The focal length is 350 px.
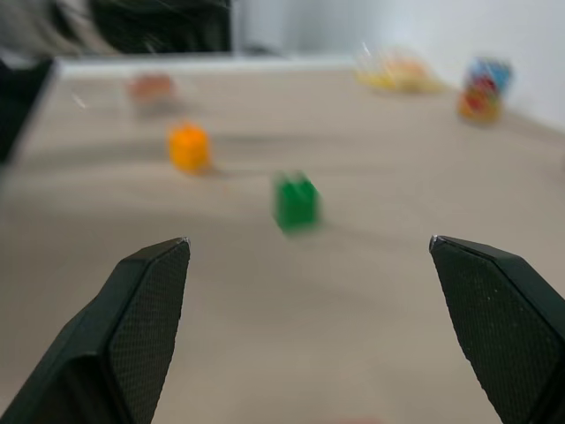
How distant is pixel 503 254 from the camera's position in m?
0.078

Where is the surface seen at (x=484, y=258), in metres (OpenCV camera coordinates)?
(0.046, 0.011, 0.078)

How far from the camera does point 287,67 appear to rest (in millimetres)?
770

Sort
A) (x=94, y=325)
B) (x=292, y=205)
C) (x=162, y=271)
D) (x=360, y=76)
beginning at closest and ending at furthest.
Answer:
1. (x=94, y=325)
2. (x=162, y=271)
3. (x=292, y=205)
4. (x=360, y=76)

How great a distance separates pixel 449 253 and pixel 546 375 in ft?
0.117

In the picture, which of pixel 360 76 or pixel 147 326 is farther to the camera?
pixel 360 76

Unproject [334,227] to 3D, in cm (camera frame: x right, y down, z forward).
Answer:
(4.7, 1.4, 29.8)

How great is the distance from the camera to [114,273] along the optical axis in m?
0.072

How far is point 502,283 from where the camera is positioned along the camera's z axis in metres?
0.071

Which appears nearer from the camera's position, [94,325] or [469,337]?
[94,325]

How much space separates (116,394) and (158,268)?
26 millimetres

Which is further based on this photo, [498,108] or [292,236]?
[498,108]

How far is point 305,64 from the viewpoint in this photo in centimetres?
79.1

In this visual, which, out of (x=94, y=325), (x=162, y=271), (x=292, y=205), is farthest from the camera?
(x=292, y=205)

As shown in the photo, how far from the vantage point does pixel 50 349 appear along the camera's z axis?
58 mm

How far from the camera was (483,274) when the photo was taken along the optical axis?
0.253 ft

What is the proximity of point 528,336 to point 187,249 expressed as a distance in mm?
79

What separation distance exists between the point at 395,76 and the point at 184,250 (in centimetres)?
66.2

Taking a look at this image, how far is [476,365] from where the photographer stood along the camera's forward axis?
3.12 inches

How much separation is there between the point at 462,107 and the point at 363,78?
0.630ft

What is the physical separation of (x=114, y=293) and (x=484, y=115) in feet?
2.008

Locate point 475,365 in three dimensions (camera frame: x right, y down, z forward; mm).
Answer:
(45, 36, 80)

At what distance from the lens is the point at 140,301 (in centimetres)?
6.7
